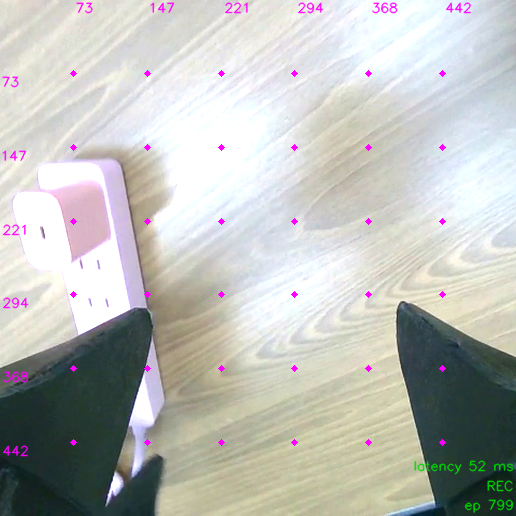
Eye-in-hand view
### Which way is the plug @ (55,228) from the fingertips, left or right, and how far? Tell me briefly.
Probably 11.6 cm left.

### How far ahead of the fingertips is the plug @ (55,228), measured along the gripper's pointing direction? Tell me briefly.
7.5 cm from the fingertips.

